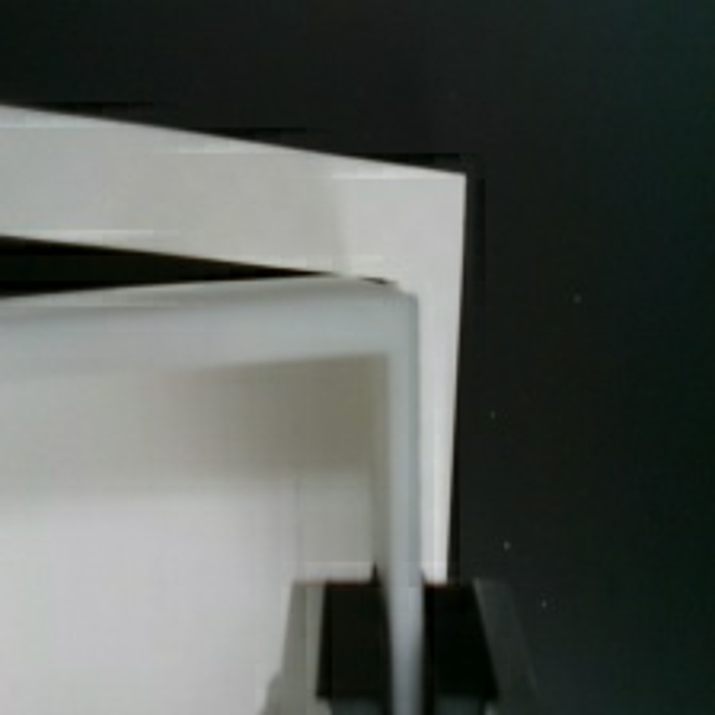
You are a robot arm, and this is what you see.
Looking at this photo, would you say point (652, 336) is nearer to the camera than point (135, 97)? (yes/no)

No

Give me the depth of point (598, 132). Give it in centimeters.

Estimated at 19.3 centimeters.

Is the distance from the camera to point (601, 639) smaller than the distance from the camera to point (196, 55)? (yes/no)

No

